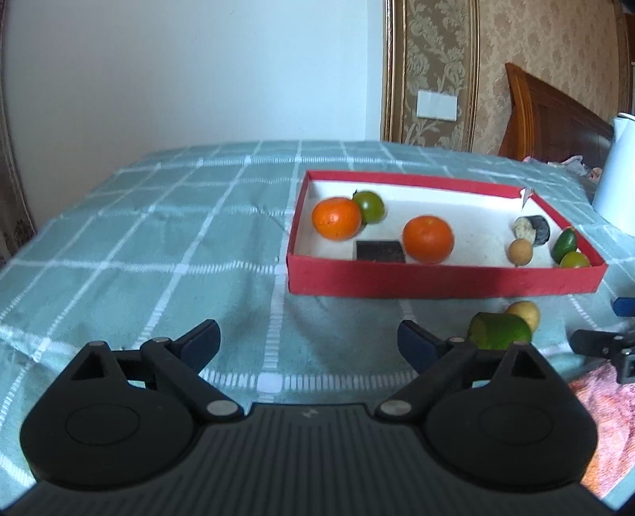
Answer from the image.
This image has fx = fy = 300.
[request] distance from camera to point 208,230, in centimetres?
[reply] 29.4 cm or so.
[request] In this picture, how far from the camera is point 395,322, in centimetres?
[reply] Somewhere near 18.8 cm.
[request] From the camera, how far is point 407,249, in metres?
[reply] Close to 0.241 m.
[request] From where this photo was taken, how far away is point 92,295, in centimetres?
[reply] It's roughly 20.1 cm from the lens.
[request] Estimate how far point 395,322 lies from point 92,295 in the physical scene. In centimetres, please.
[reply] Around 24.4 cm.
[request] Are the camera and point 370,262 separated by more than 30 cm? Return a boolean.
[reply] False
